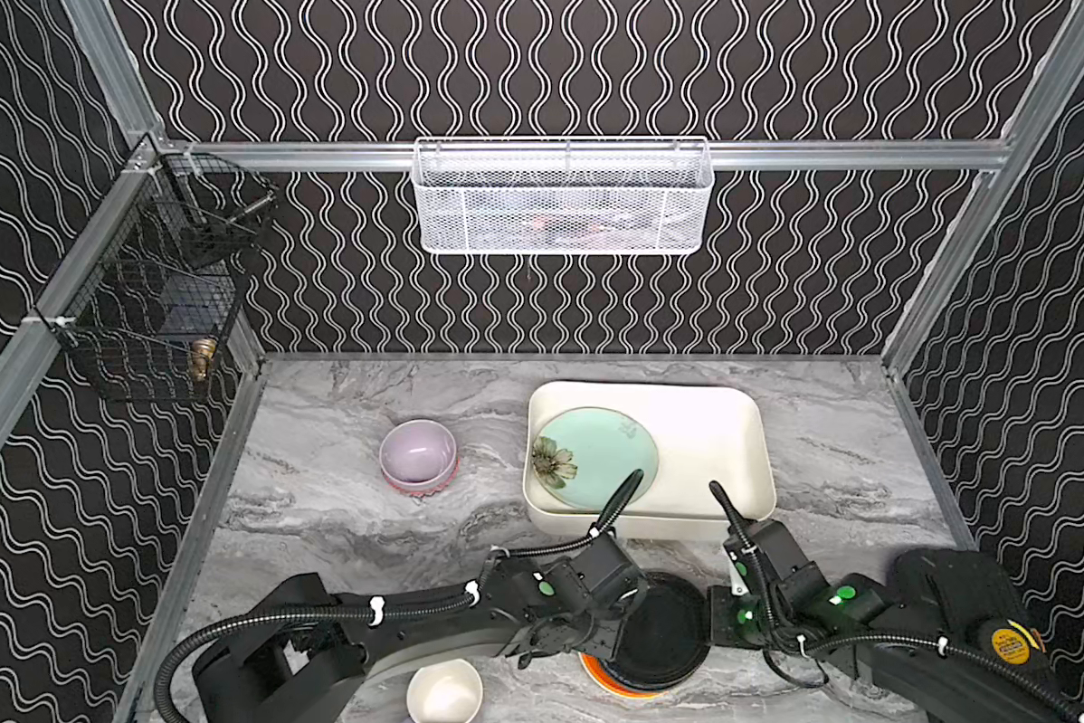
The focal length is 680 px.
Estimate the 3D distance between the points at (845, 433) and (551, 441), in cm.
49.2
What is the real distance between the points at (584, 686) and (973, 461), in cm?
69.4
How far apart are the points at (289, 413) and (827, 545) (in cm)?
88.2
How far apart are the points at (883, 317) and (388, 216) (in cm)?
86.5
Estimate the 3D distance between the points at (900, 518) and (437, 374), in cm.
78.7
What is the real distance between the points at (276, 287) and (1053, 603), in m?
1.24
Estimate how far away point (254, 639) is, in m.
0.48
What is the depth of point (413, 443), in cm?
102.6
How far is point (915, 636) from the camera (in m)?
0.54
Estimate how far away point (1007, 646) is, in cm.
79.2
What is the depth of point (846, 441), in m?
1.11
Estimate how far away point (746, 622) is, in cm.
72.6
